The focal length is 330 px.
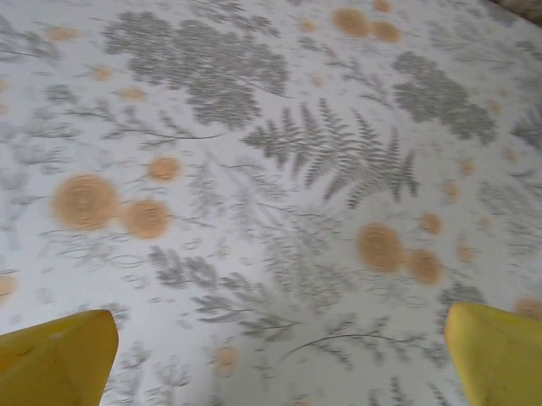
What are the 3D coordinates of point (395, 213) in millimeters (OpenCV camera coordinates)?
(101, 8, 275)

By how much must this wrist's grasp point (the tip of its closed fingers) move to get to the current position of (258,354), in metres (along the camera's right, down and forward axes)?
(-0.012, 0.064, 0.119)

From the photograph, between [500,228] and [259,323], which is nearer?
[259,323]

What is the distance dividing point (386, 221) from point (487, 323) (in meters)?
0.200

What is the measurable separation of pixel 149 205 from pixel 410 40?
1.061 feet

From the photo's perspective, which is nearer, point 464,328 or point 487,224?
point 464,328

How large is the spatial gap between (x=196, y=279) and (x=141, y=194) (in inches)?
2.79

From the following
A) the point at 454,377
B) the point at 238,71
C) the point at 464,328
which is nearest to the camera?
the point at 464,328

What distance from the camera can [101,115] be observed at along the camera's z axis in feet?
0.792

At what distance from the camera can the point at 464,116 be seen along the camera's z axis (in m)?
0.337

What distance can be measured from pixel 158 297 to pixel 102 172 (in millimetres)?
95

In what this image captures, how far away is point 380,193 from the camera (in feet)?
0.915

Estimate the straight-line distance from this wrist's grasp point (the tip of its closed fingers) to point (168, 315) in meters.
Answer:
0.138

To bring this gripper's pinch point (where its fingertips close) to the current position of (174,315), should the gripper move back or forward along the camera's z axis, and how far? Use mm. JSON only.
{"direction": "forward", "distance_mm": 115}

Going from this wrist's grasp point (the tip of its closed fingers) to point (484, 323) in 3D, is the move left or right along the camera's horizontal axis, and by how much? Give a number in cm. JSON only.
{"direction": "right", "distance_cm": 4.8}

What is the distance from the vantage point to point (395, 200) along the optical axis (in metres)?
0.280

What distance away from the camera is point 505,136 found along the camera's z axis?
342 millimetres

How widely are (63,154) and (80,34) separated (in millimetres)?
107

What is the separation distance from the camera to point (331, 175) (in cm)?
27.3

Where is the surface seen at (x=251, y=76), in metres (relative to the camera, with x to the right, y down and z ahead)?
(-0.019, -0.111, 0.287)

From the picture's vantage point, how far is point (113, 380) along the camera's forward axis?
0.621 feet

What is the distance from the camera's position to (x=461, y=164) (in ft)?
1.027

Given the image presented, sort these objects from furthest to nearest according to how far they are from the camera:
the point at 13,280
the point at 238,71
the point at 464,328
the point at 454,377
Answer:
the point at 238,71 > the point at 454,377 > the point at 13,280 > the point at 464,328

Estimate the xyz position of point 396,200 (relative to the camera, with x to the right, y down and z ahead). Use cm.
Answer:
(10.5, -0.3, 28.0)

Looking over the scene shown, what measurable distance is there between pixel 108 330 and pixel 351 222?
0.664ft

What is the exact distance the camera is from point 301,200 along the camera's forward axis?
0.258 meters

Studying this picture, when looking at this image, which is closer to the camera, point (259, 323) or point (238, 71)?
point (259, 323)
